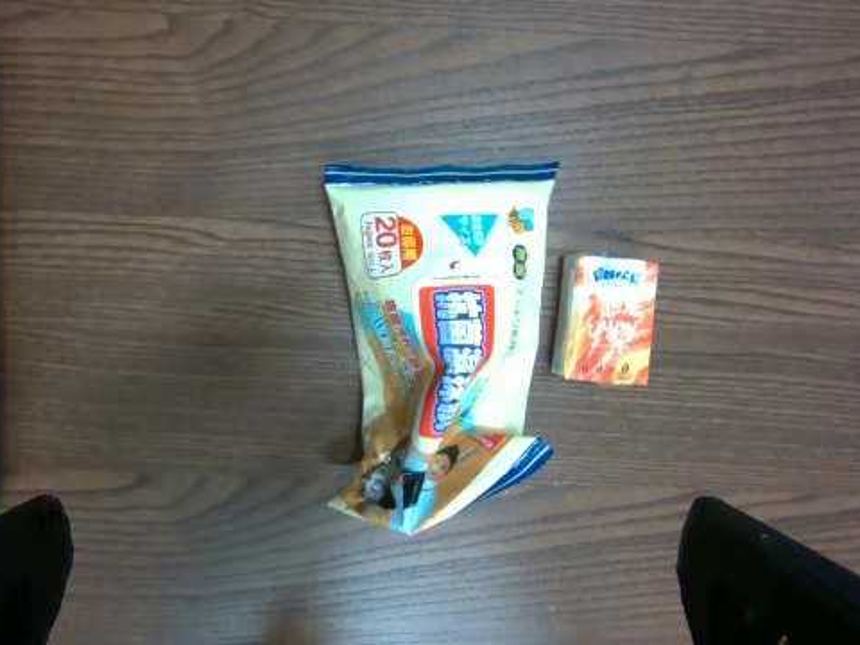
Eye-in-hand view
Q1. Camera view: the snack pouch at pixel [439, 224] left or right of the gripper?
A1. That's right.

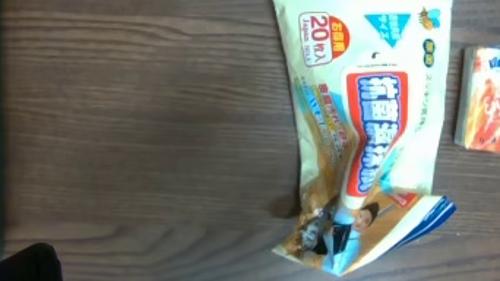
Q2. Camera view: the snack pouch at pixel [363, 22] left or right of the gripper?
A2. That's right.

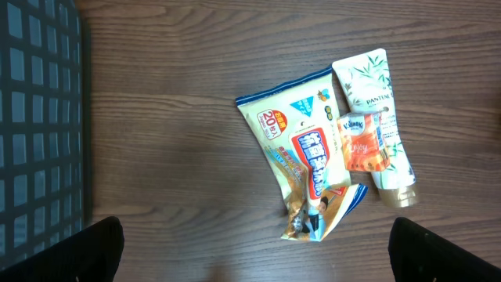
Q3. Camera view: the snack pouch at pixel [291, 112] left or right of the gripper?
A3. That's right.

